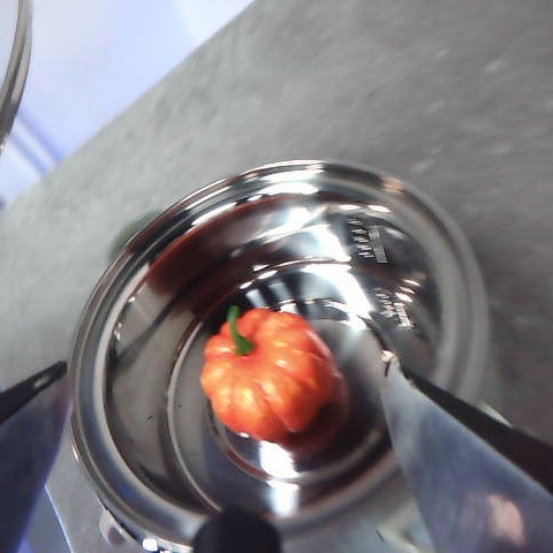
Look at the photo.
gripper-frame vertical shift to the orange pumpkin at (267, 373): 90 mm down
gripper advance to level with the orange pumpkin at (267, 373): 144 mm
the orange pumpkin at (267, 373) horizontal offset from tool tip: 23 mm to the right
